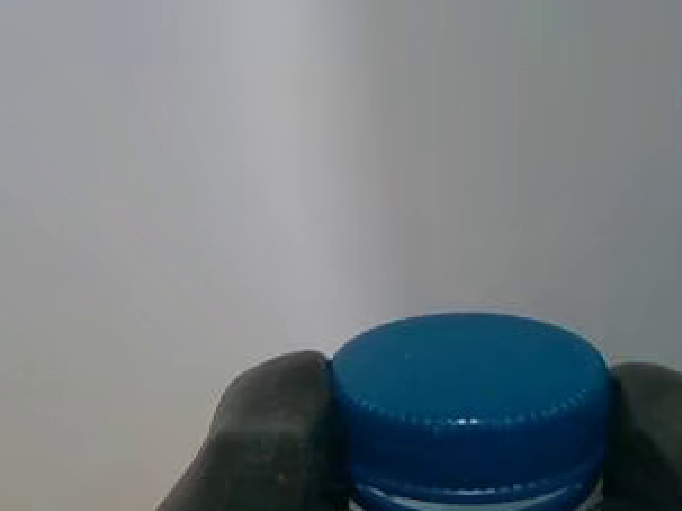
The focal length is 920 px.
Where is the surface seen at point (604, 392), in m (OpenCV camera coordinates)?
(0.025, 0.013, 0.085)

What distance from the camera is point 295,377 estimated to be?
3.70 inches

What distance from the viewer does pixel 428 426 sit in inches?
3.19

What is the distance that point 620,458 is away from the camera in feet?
0.274

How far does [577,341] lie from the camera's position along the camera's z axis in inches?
3.72

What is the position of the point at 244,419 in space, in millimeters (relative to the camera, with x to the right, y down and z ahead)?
(-9, 15, 83)

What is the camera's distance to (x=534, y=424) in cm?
8.0

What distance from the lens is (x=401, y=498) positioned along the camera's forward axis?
84mm

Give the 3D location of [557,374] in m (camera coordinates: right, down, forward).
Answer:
(0.021, 0.012, 0.088)

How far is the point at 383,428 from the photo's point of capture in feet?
0.275

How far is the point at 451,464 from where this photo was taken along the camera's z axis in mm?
81

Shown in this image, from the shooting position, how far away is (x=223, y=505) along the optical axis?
0.068 m
